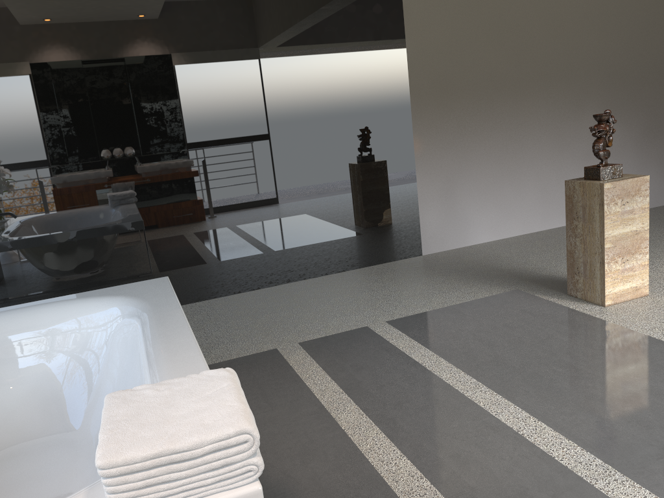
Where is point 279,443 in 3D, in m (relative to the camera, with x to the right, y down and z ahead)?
(-0.20, 0.77, 2.21)

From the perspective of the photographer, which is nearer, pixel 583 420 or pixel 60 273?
pixel 583 420

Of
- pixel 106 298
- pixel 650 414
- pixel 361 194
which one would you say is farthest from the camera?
pixel 361 194

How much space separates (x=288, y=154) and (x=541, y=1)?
2.56 meters

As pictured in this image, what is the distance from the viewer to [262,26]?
4.04 m

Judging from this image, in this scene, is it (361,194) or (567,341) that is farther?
(361,194)

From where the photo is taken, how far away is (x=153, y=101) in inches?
152

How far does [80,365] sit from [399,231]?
2.78 meters

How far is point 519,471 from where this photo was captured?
74.0 inches

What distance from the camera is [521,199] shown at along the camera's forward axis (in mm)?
5071

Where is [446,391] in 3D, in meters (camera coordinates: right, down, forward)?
(0.49, 0.64, 2.46)

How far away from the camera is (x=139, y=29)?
12.3ft

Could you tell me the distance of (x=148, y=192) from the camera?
3.95 metres

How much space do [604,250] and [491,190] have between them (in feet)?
6.12

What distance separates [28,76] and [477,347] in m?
3.13

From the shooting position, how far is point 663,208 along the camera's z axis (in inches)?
219

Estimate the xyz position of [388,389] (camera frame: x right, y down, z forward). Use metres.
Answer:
(0.25, 0.65, 2.54)

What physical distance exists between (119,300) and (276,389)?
82 centimetres

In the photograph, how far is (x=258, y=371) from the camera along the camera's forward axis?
288cm

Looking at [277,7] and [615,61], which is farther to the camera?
[615,61]

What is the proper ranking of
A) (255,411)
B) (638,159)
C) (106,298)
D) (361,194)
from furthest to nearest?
(638,159)
(361,194)
(106,298)
(255,411)

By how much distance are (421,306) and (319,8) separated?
2269 mm

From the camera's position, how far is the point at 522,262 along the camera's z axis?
4.26 m
